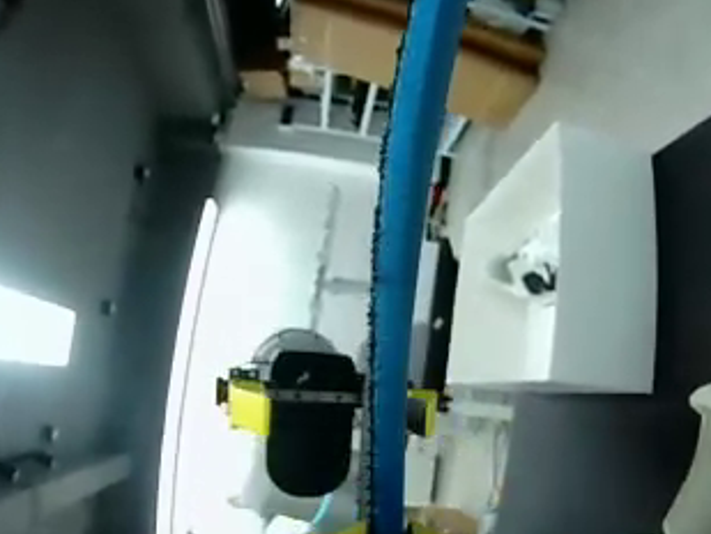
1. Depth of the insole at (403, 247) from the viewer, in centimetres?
7.9 centimetres
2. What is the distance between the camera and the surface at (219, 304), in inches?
190.3 inches
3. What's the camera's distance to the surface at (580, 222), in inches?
19.2 inches
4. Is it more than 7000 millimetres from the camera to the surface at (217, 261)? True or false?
false
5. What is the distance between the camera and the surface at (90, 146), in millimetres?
3649 millimetres
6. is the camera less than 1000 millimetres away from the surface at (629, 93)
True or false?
false
